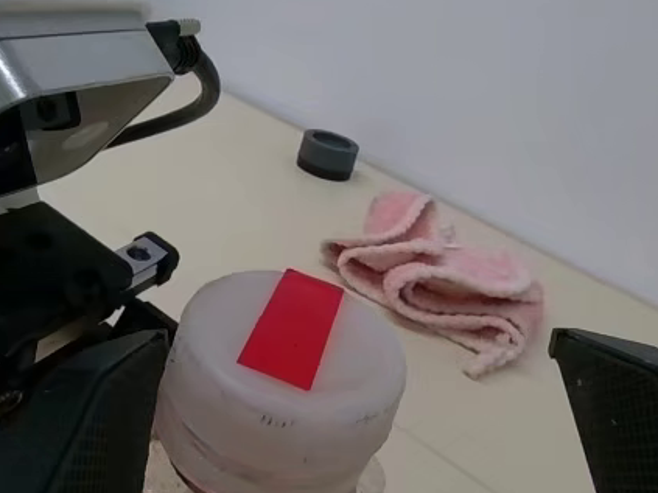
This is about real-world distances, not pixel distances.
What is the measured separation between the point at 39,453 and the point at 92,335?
77 millimetres

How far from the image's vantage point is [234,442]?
0.309ft

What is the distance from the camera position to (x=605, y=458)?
0.282 ft

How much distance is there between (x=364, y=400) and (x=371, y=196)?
0.577 m

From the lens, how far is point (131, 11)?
4.15 inches

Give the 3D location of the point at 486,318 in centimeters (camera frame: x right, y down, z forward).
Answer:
(11.4, 5.3, 45.2)

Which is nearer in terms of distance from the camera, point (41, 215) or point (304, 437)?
point (304, 437)

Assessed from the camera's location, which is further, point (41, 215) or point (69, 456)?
point (41, 215)

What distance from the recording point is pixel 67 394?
0.070 m

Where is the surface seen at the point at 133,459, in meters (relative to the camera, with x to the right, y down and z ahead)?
(-0.026, 0.029, 0.080)

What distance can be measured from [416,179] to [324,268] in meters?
0.273

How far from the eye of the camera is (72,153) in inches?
4.97

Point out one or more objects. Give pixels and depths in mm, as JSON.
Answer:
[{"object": "red strip", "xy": [285, 370], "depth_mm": 94}]

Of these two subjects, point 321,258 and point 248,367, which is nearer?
point 248,367

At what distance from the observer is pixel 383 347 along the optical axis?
106 millimetres

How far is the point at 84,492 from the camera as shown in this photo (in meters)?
0.064

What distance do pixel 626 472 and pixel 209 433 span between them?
6.0 cm

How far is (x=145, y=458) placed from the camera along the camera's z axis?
0.084m
